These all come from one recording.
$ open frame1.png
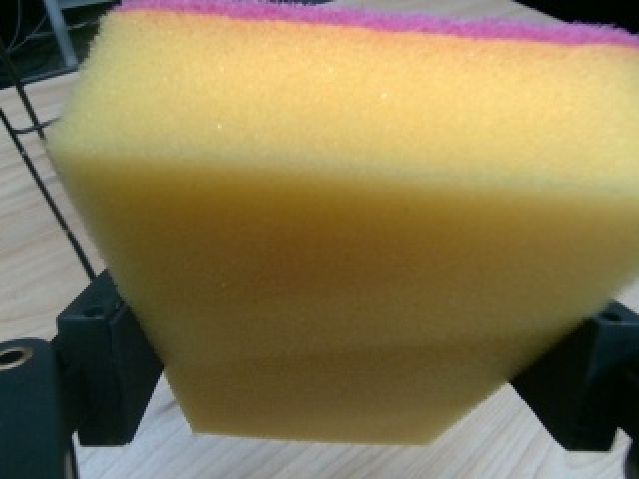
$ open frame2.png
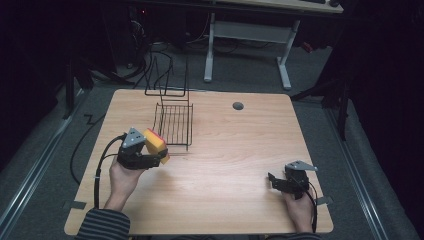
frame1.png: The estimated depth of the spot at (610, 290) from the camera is 51 mm.
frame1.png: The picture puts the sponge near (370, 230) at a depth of 43 mm.
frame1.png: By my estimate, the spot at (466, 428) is 213 mm from the camera.
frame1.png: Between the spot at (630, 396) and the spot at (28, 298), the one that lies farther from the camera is the spot at (28, 298).
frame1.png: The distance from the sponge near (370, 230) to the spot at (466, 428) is 203 mm.
